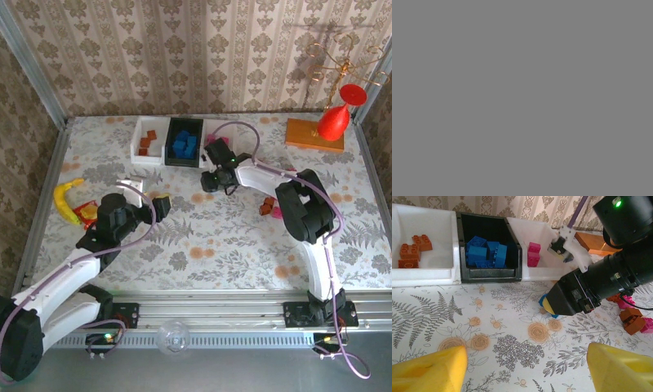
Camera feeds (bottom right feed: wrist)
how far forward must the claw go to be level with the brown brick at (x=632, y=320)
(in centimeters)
21.6 centimeters
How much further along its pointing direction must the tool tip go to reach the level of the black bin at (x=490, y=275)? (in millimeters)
228 millimeters
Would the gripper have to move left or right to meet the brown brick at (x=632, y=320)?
right
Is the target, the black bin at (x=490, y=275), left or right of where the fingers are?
left
